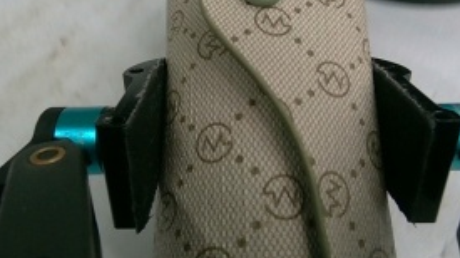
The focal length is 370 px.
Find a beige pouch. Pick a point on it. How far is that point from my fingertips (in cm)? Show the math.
Where the fingertips would meet: pixel (262, 126), depth: about 11.2 cm
Beige pouch: pixel (275, 227), depth: about 7.3 cm
Forward = object depth - fingertip depth = 7.3 - 11.2 = -3.9 cm
Right of the fingertips: about -0.1 cm
Down from the fingertips: about 1.8 cm
Distance = sqrt(forward^2 + right^2 + down^2) = sqrt((-3.9)^2 + (-0.1)^2 + 1.8^2) = 4.3 cm
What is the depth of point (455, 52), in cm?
14.8
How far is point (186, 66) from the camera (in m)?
0.09
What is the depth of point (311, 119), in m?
0.08
